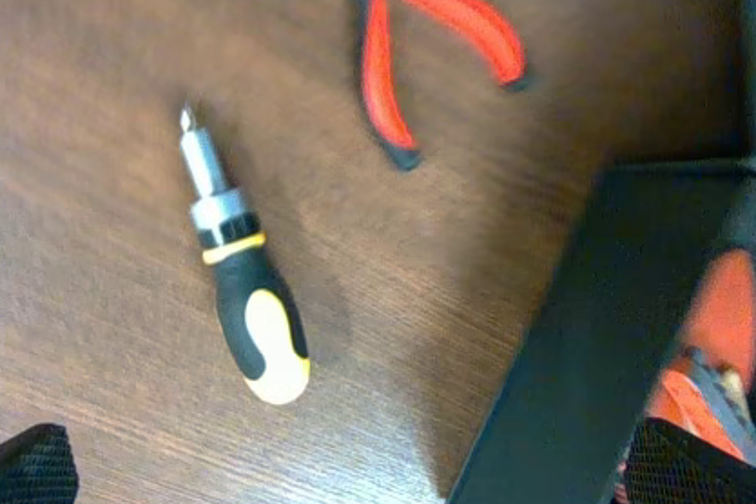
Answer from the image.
the yellow-and-black screwdriver near x=254, y=300 major axis length = 125 millimeters.
the yellow-and-black screwdriver near x=254, y=300 camera depth = 220 millimeters.
the yellow-and-black screwdriver near x=254, y=300 aperture needed = 23 millimeters.
